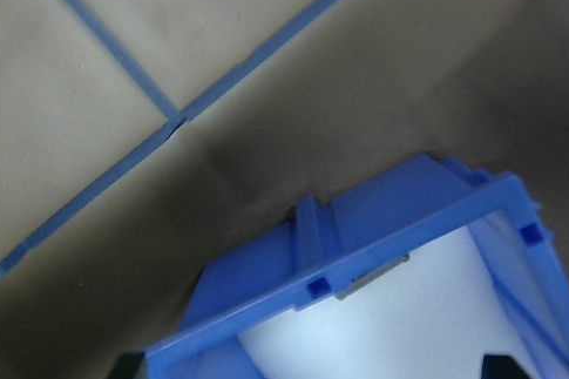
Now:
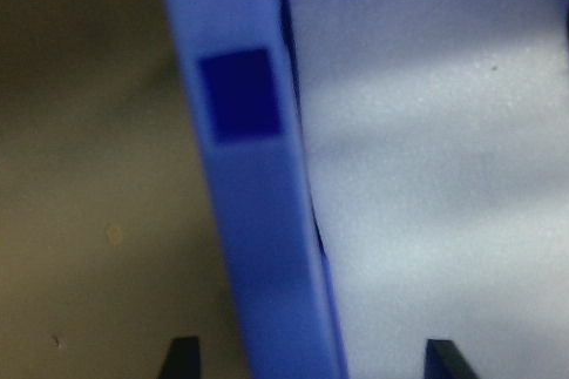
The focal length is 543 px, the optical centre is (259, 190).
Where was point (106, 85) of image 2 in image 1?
[151, 336]
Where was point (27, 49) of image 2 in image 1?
[113, 332]
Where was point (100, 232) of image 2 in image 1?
out of view
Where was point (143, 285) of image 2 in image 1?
out of view
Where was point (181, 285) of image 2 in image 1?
out of view
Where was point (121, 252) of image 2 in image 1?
out of view
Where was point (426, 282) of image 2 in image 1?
out of view
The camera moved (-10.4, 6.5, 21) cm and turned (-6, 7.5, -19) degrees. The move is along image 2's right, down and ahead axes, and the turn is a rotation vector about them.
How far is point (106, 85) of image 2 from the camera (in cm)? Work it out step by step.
Match in image 1: (151, 336)
Lens distortion: small
Without the rotation = (151, 336) rotated by (6, -7.5, 19) degrees = (45, 227)
Disparity in y = 227 - 85 = 142 px
Pixels from centre = 227 - 190 = 37 px
Depth = (focal length * move down - pixels from centre * move ahead) / disparity = (543 * 6.5 - 37 * 21) / 142 = (3529.5 - 777) / 142 = 2752.5 / 142 = 19.4 cm
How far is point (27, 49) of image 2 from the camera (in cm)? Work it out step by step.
Match in image 1: (113, 332)
Lens distortion: small
Without the rotation = (113, 332) rotated by (6, -7.5, 19) degrees = (7, 211)
Disparity in y = 211 - 49 = 162 px
Pixels from centre = 211 - 190 = 21 px
Depth = (focal length * move down - pixels from centre * move ahead) / disparity = (543 * 6.5 - 21 * 21) / 162 = (3529.5 - 441) / 162 = 3088.5 / 162 = 19.1 cm
